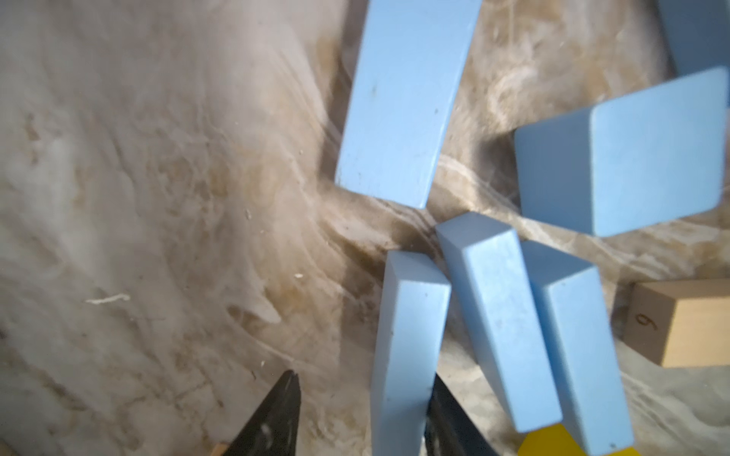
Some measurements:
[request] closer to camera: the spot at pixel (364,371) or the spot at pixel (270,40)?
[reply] spot at pixel (270,40)
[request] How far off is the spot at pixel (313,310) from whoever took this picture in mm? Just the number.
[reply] 100
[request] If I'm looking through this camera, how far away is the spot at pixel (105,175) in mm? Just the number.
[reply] 89
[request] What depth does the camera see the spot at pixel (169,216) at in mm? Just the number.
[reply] 92
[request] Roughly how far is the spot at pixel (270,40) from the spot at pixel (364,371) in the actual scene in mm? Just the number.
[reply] 117
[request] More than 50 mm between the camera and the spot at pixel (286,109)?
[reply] yes
